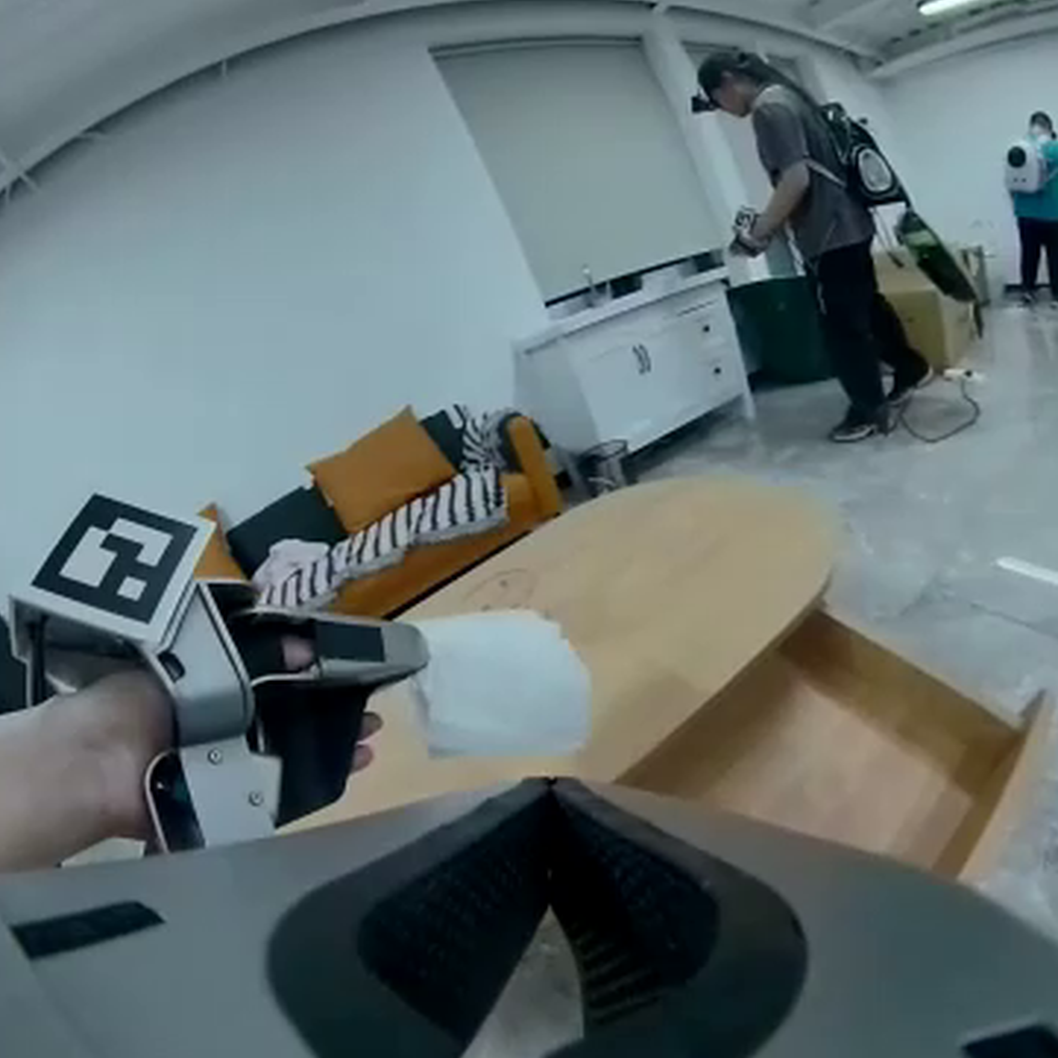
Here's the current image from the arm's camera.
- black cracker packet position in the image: No black cracker packet visible.
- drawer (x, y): (x=845, y=748)
